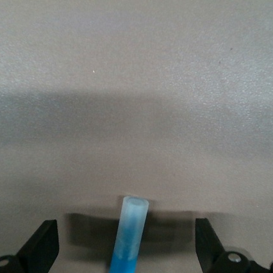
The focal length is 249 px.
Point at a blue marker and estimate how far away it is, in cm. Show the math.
Position in the image: (127, 241)
Endpoints: (115, 240), (139, 245)
Size in pixels = sqrt((139 - 115)**2 + (245 - 240)**2) = 25 px
Real size ~ 1.5 cm
Distance = focal length * real size / size in pixels = 249 * 1.5 / 25 = 14.9 cm
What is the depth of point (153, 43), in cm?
14.2
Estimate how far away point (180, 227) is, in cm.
15.6
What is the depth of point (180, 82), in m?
0.14
